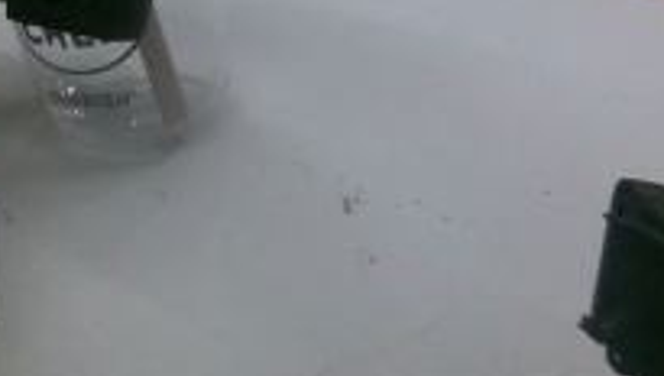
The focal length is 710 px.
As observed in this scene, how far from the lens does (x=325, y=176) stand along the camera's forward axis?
0.233 metres

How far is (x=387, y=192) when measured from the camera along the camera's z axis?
0.228 meters

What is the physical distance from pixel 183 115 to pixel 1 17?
0.485 feet

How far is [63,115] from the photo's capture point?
221 mm

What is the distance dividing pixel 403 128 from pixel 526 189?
4.8cm

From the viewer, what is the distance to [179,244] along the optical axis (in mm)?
204

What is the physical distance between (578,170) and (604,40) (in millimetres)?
98

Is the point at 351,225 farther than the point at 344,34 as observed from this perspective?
No

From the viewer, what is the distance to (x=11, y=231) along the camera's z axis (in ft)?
0.666

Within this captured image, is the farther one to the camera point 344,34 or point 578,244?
point 344,34

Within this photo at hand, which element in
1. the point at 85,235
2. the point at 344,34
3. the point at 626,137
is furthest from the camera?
the point at 344,34

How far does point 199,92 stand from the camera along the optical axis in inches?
9.01

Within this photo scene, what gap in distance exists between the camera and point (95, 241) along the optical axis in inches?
7.97

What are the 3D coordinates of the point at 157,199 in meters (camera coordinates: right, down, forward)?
(-0.056, 0.004, 0.219)

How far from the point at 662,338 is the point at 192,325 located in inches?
4.72

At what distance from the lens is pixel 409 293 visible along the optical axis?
0.196 metres

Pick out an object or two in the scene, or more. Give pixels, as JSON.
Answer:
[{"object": "clear jar", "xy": [118, 47]}]

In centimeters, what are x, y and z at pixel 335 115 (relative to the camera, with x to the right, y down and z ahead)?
(0.0, -2.7, 26.1)
